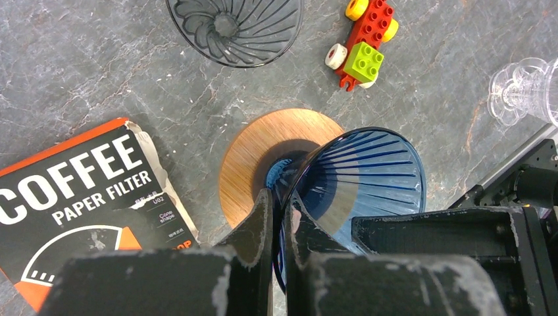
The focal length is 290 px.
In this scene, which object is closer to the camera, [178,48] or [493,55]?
[178,48]

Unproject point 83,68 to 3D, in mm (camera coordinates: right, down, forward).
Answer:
(-185, -83, 261)

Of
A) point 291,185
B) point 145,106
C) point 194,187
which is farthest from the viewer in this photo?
point 194,187

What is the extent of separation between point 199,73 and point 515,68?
1.387ft

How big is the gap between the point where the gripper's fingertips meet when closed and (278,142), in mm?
41

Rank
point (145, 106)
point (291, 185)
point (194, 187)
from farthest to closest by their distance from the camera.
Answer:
point (194, 187) > point (145, 106) > point (291, 185)

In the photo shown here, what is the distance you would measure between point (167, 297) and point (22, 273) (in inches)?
10.88

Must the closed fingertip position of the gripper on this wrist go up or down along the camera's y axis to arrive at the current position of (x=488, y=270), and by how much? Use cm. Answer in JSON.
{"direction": "down", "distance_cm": 3.1}

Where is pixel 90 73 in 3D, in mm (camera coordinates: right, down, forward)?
(-180, -80, 263)

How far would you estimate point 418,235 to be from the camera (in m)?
0.148

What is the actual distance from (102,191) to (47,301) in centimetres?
23.5

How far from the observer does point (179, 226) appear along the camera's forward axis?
0.253 m

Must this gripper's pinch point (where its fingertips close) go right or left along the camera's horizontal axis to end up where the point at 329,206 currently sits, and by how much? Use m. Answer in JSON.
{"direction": "right", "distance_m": 0.033}

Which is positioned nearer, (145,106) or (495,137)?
(145,106)

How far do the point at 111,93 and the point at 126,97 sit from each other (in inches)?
0.50

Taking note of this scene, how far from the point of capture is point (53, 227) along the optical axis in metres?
0.222

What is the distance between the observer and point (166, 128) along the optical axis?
11.49 inches

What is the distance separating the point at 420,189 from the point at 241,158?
0.107m

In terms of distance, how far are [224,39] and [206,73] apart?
0.040 meters

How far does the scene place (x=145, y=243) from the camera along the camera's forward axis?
24.6cm

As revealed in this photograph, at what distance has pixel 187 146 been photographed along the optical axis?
0.301 metres

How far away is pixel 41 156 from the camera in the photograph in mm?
219

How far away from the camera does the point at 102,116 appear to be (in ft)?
0.889

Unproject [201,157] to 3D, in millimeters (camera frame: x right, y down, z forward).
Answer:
(-88, -1, 307)

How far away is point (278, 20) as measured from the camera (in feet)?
1.020

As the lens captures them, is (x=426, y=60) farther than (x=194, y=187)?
Yes

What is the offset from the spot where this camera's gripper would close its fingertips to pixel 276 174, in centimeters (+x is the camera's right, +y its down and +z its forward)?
(-0.3, -0.9, 2.6)
